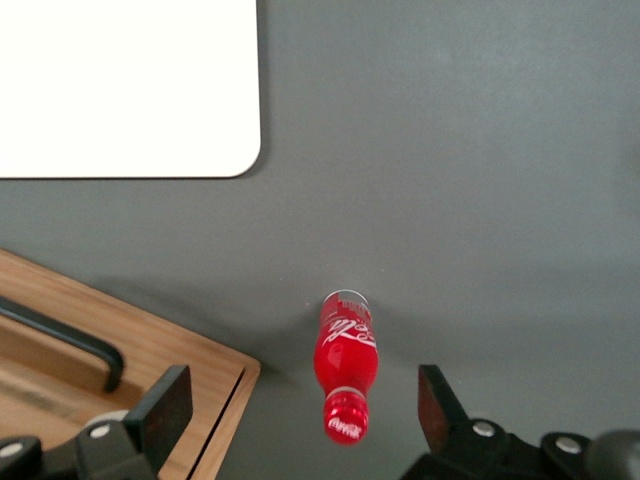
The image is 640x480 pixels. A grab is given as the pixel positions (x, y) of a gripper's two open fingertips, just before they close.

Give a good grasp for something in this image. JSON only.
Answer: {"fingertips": [[306, 389], [384, 397]]}

